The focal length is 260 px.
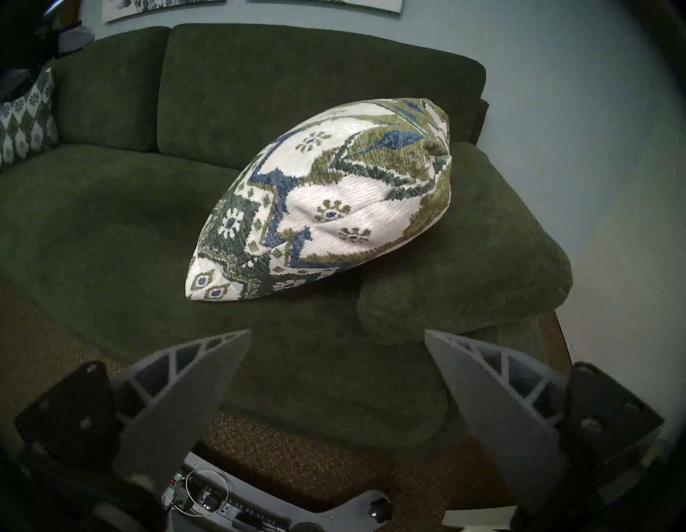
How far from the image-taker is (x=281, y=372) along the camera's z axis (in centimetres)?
40.3

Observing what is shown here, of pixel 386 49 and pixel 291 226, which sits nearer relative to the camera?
pixel 291 226

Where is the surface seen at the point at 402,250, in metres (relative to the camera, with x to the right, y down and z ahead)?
(0.096, -0.020, 0.388)

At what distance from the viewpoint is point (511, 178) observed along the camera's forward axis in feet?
3.52

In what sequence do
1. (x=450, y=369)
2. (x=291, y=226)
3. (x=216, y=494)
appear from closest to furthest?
(x=450, y=369)
(x=291, y=226)
(x=216, y=494)

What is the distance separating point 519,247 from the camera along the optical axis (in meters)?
0.29

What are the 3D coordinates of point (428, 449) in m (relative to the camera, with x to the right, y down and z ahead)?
(0.178, 0.368, 0.469)

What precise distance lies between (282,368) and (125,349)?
29.5cm

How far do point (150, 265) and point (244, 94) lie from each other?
0.55 m

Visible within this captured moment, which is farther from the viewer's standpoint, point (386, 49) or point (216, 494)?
point (386, 49)

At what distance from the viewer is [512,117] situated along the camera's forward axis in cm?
91.2

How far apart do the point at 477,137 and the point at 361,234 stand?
2.906 feet

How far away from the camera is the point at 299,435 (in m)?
0.62

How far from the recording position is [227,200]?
1.173 ft

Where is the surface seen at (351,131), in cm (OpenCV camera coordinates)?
(1.2, -12.2, 23.4)

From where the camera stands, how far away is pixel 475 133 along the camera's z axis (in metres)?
0.86

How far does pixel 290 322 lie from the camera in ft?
1.44

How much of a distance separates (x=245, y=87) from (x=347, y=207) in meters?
0.70

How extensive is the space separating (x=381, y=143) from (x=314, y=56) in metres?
0.64

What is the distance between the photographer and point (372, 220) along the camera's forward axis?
237 mm

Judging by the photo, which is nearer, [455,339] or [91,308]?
[455,339]

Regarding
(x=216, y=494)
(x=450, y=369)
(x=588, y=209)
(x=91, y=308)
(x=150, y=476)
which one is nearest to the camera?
(x=150, y=476)

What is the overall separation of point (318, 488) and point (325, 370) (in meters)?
0.55
